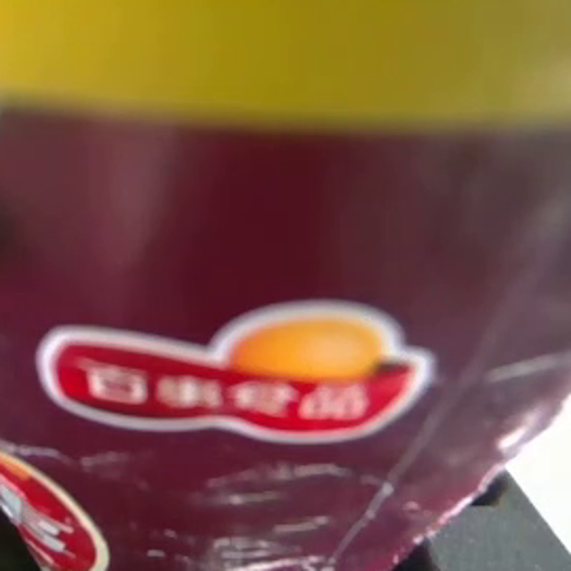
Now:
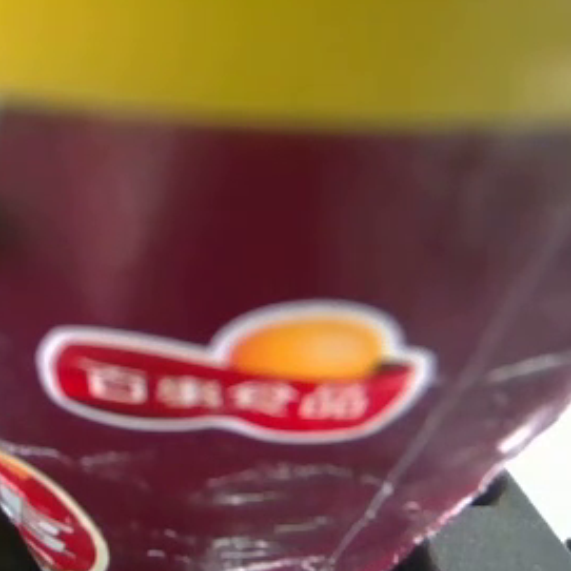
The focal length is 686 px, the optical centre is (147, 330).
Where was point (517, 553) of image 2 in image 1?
on the gripper
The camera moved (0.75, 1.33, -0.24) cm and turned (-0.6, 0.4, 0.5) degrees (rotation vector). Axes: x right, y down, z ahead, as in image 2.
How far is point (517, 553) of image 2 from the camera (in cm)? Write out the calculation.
Same point in image 1: it moves with the camera, so can't triangulate
Depth ~ 7.2 cm
